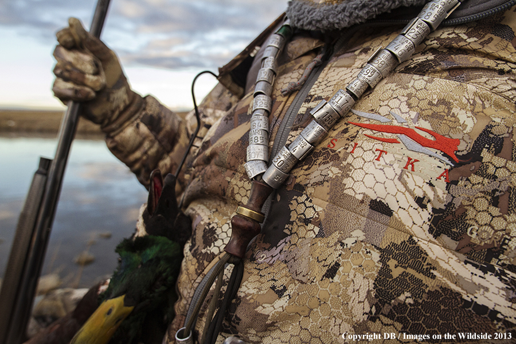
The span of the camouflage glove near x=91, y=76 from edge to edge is 10.1 centimeters.
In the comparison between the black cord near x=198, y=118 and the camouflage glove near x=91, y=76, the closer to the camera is the black cord.
